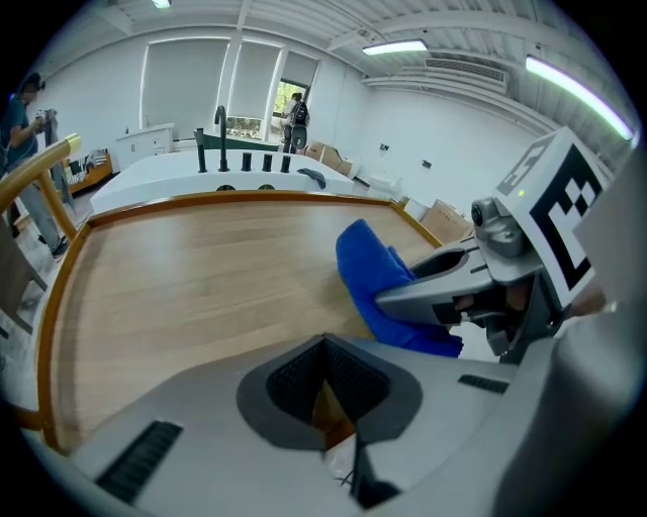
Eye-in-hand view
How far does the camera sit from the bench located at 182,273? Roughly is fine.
Roughly 12 centimetres.
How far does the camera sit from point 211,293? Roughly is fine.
Roughly 12 centimetres.
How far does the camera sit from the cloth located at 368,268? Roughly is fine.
Roughly 14 centimetres.
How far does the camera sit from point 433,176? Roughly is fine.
Roughly 235 centimetres.
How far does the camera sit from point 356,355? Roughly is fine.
Roughly 8 centimetres.
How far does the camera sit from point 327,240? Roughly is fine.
Roughly 21 centimetres.
